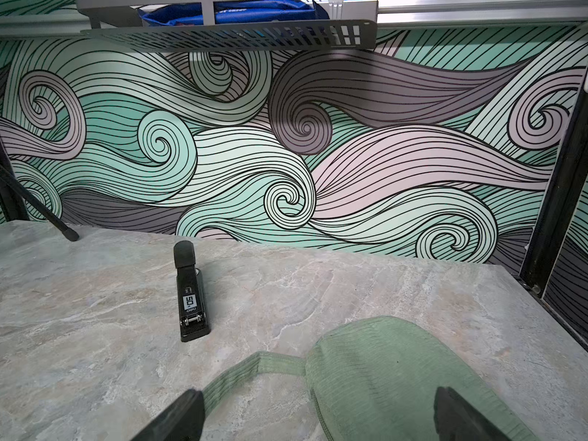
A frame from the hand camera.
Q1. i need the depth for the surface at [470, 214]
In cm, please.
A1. Its depth is about 45 centimetres.

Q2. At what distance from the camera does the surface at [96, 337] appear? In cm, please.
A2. Somewhere near 30 centimetres.

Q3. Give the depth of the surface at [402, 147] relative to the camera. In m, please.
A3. The camera is 0.44 metres from the surface at [402, 147].

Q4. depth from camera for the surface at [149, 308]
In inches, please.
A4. I'd estimate 13 inches.

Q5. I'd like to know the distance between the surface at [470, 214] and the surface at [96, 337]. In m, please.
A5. The distance is about 0.60 metres.

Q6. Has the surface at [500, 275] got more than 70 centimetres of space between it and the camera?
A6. No

